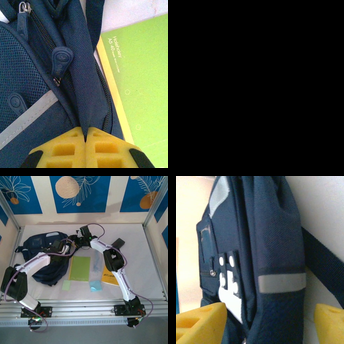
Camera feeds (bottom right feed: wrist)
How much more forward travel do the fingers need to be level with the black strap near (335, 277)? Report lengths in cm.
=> 1.8 centimetres.
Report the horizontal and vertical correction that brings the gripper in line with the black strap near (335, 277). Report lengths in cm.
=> Right 4.9 centimetres and up 1.4 centimetres.
